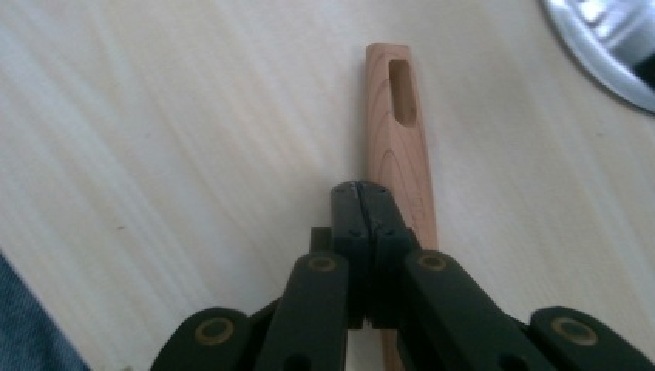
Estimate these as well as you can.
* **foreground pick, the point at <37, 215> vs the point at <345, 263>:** the point at <345, 263>
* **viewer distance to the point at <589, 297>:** 13.6 cm
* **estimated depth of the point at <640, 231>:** 13.5 cm
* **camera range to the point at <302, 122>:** 12.2 cm
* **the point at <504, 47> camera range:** 12.4 cm
